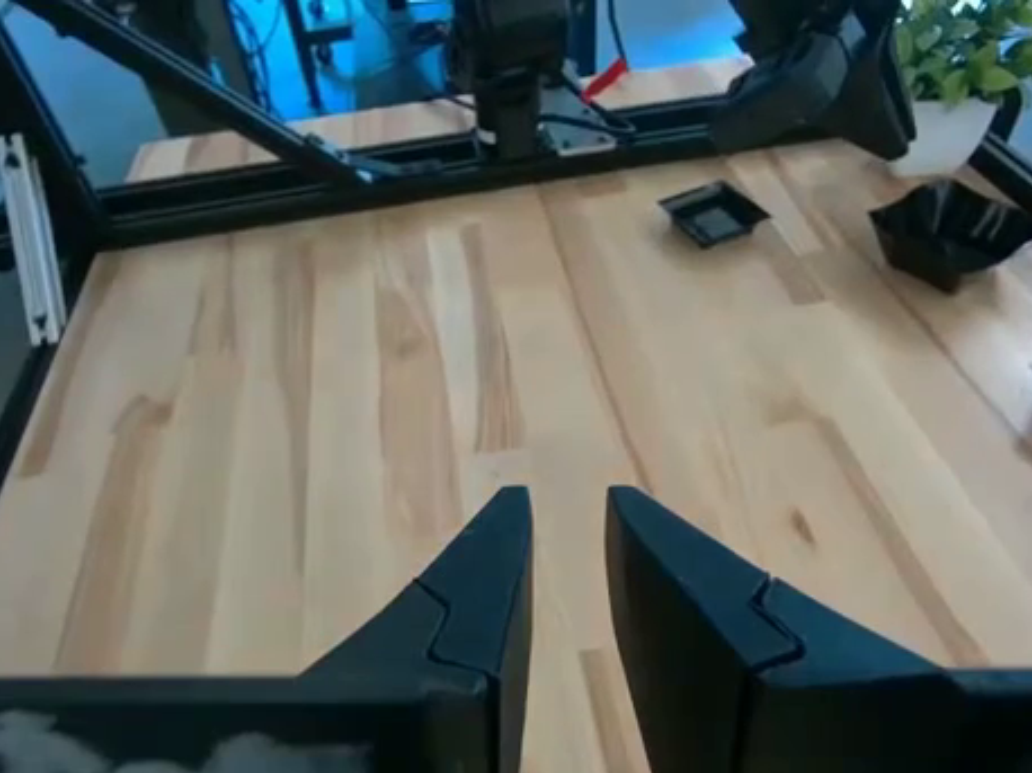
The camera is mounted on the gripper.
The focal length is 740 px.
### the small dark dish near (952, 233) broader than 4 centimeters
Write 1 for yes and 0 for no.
1

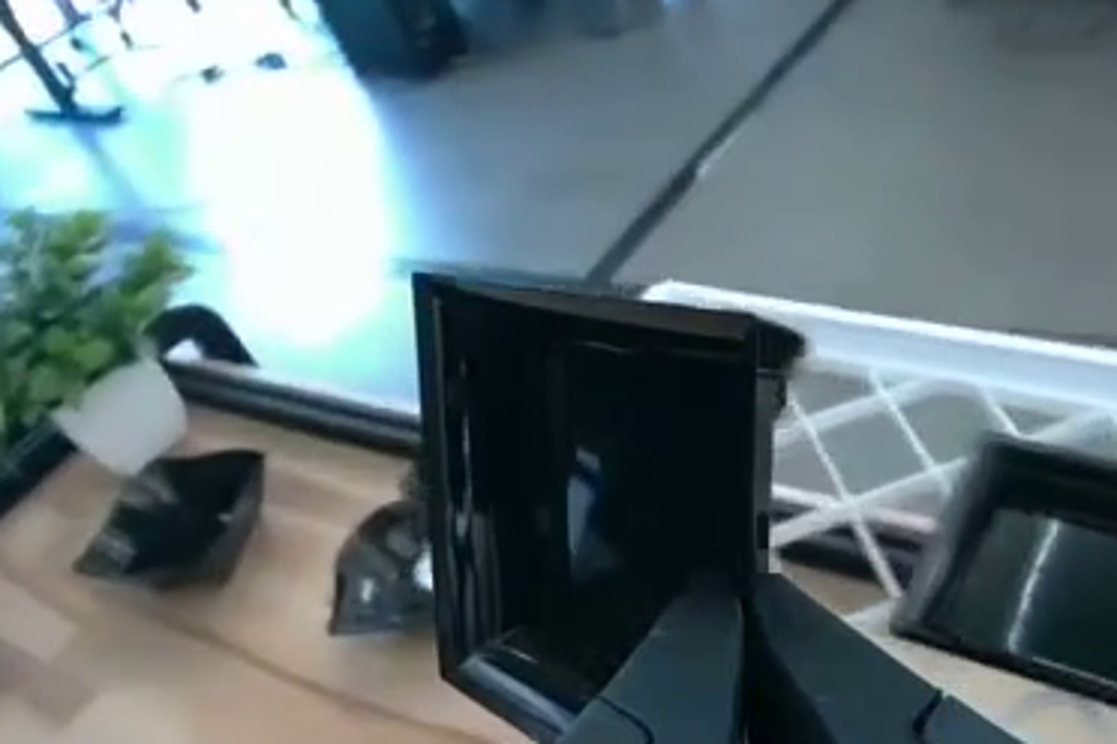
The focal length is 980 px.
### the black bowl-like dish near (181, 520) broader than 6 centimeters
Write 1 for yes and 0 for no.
1

